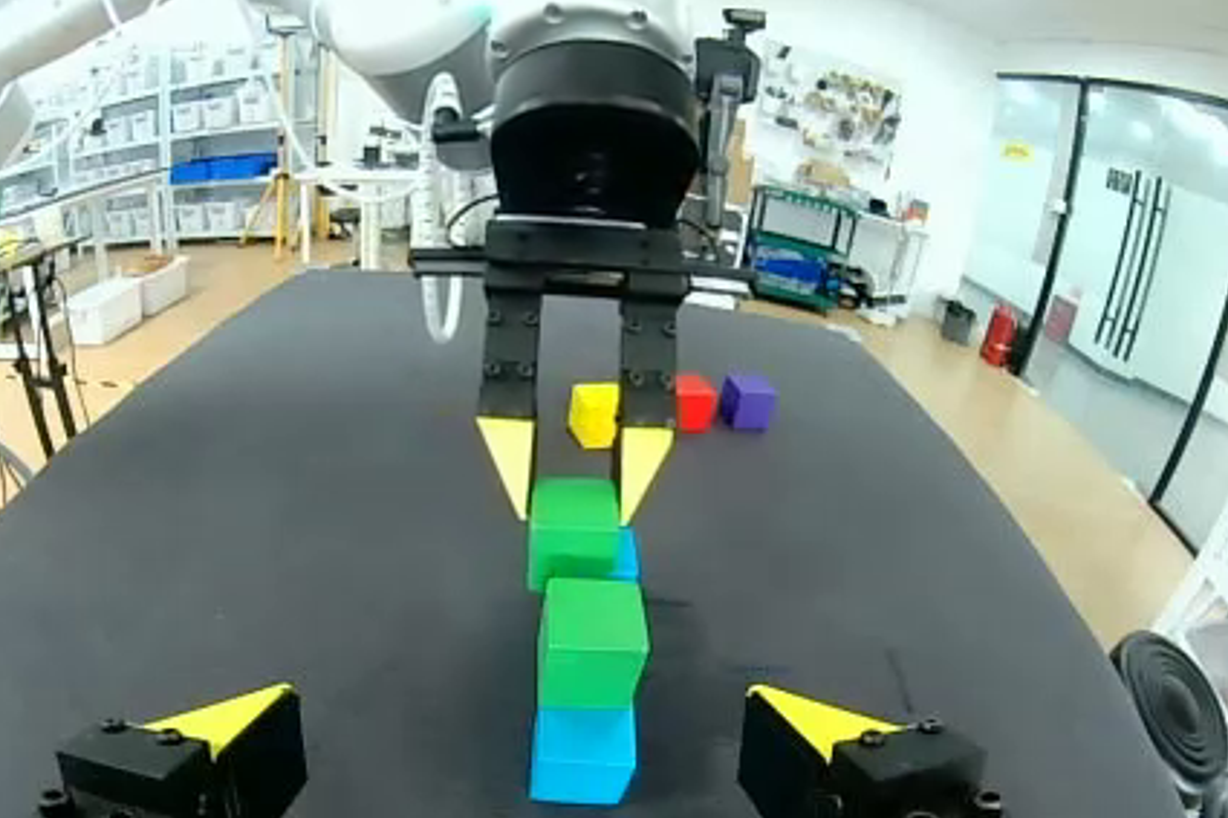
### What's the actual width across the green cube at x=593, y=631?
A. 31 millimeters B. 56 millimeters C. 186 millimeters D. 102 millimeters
A

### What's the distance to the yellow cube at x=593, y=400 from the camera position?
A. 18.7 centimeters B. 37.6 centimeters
B

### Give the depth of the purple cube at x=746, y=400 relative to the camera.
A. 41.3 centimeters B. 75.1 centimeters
A

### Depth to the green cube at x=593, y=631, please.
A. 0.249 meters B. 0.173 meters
B

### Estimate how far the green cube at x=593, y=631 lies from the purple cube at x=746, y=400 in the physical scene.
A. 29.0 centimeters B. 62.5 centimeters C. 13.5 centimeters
A

